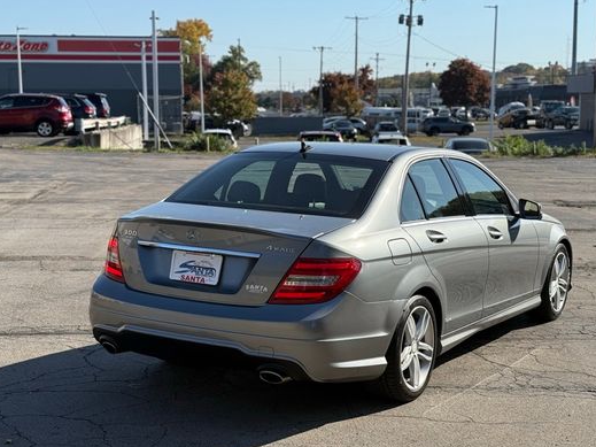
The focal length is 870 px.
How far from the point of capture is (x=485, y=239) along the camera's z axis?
6.45 m

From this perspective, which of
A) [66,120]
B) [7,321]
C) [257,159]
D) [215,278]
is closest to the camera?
[215,278]

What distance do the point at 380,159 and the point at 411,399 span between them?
1.63 m

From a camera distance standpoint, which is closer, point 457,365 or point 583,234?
point 457,365

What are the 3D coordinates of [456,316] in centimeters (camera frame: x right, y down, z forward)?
(110, 64, 602)

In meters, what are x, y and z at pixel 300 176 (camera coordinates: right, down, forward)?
(0.02, -0.32, 5.89)

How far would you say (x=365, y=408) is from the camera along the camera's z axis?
5.45 m

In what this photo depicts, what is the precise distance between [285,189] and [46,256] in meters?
5.83

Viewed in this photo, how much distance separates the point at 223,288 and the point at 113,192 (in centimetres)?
1357

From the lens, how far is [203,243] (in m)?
5.15

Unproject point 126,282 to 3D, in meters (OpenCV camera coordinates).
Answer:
(-1.07, 0.37, 5.44)

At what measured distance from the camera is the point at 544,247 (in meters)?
7.48

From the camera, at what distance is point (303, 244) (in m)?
4.96

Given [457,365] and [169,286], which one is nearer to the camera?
[169,286]

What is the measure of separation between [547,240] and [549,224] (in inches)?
8.6

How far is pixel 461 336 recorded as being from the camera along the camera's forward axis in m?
6.13

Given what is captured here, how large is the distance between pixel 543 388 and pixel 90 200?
482 inches

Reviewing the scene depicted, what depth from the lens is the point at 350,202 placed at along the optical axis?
18.0ft

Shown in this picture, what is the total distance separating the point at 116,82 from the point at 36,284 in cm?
5957

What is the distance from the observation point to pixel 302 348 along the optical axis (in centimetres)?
484

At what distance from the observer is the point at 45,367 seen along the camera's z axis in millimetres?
6204

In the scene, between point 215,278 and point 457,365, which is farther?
point 457,365

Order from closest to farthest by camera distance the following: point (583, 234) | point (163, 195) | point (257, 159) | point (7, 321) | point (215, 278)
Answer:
point (215, 278), point (257, 159), point (7, 321), point (583, 234), point (163, 195)
